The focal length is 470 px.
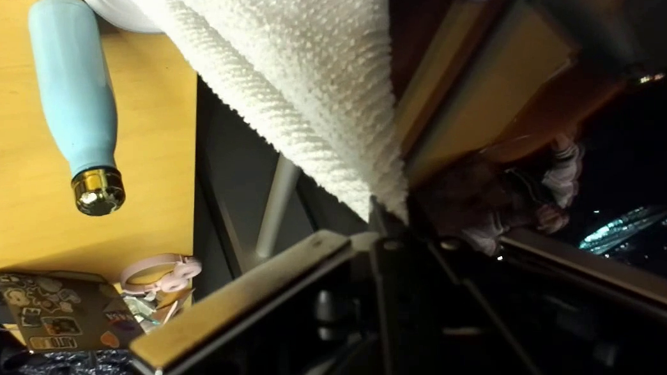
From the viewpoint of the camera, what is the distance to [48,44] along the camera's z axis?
465mm

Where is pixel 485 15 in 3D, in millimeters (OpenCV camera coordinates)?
(196, -223, 607)

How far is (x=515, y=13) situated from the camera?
57.5cm

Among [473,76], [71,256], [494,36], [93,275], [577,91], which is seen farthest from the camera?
[577,91]

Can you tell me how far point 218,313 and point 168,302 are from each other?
1333 millimetres

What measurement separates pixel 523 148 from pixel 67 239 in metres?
1.325

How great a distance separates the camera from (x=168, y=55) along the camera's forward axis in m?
0.637

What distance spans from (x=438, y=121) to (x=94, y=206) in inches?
22.19

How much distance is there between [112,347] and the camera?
95.6 cm

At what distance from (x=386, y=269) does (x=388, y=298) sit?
0.62 inches

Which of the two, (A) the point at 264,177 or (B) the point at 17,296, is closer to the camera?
(B) the point at 17,296

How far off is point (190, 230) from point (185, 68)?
523mm

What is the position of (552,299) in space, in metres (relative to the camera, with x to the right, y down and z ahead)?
(0.052, 0.027, 0.115)

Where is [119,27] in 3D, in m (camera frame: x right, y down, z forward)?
(-0.266, -0.199, 0.569)

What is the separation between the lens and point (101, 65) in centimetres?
47.7

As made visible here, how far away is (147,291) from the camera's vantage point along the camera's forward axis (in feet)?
4.072

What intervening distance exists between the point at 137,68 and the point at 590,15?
682 millimetres

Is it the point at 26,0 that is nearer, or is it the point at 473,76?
the point at 26,0

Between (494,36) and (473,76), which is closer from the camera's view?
(494,36)

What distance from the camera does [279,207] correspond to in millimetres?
784

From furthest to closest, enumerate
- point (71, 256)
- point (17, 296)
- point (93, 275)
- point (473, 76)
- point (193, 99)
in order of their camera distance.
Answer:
point (93, 275), point (71, 256), point (17, 296), point (193, 99), point (473, 76)

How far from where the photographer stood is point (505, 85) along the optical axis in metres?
1.157

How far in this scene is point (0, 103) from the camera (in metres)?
0.593
